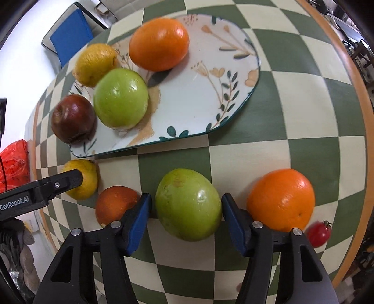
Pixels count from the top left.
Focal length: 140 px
Comparing the point at (81, 207) and the point at (94, 180), the smaller distance from the camera belongs to the point at (94, 180).
Measured from the camera, the plate seen at (210, 93) is 0.124 m away.
From the viewpoint of this photo, the point at (126, 122) is 0.117 m away.
